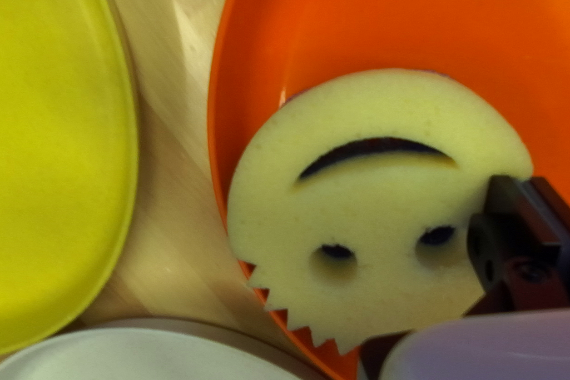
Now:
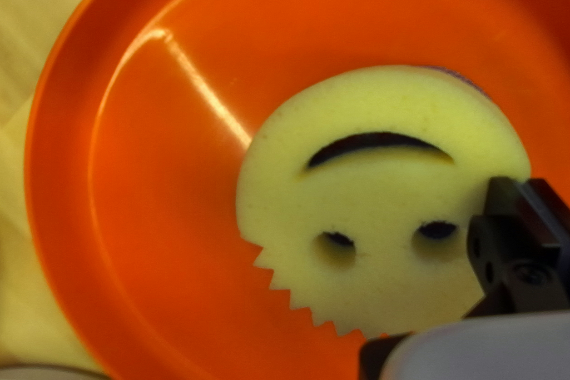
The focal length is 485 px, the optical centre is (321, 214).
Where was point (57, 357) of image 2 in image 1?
[192, 310]
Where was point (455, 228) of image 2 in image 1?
moved
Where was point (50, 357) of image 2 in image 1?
[183, 310]
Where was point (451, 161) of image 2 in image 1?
moved
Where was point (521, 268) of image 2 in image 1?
on the gripper
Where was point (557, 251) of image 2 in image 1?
on the gripper
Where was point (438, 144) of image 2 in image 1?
moved
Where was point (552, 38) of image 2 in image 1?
out of view
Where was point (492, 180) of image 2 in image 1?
on the gripper
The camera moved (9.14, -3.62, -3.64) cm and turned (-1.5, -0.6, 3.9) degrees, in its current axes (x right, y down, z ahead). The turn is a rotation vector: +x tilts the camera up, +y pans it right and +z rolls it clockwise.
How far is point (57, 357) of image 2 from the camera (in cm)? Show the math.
In image 1: (192, 310)
Lens distortion: small
Corrected for the turn = (192, 310) rotated by (1.5, 0.6, -3.9) degrees = (204, 305)
Disparity in x = 204 - 57 = 147 px
Pixels from centre = 204 - 321 = -117 px
Depth = (focal length × move right - pixels from centre × move ahead) / disparity = (485 × 9.14 - (-117) × (-3.64)) / 147 = (4432.9 - 425.88) / 147 = 4007.02 / 147 = 27.3 cm
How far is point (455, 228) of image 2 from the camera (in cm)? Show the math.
In image 1: it moved, so can't triangulate
Depth ≈ 17.0 cm
